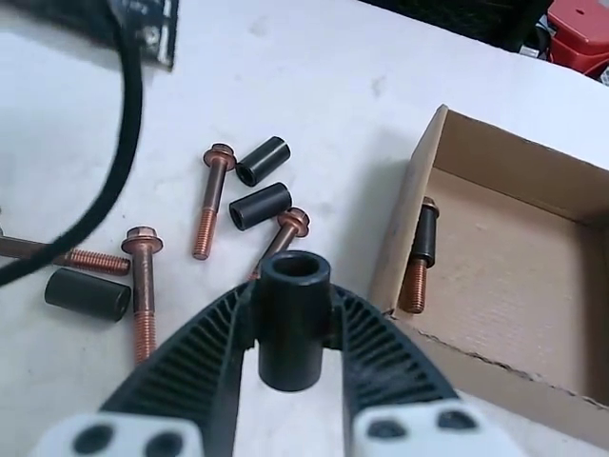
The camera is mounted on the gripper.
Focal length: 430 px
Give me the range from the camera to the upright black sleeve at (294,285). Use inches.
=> That's 4.6 in.
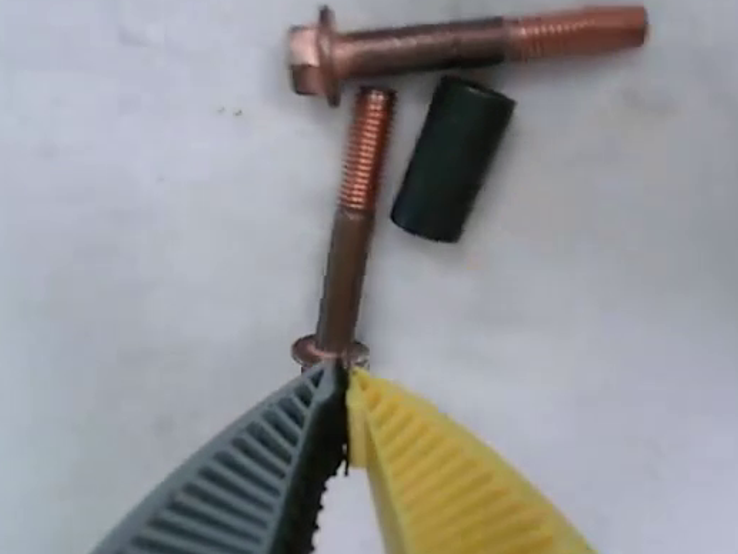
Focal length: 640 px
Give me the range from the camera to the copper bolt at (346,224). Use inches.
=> That's 6.8 in.
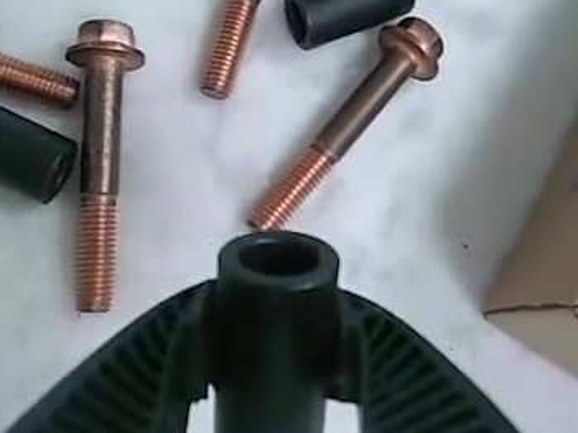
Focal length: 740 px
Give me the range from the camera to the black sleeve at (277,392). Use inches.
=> That's 4.9 in.
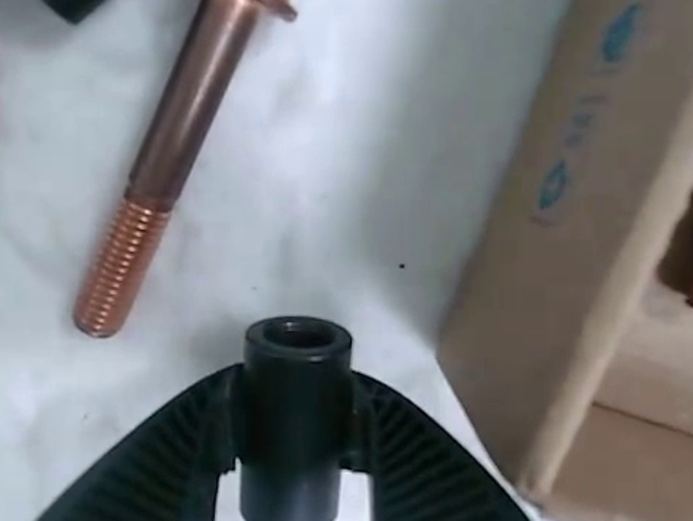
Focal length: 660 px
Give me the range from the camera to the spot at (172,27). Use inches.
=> That's 4.8 in.
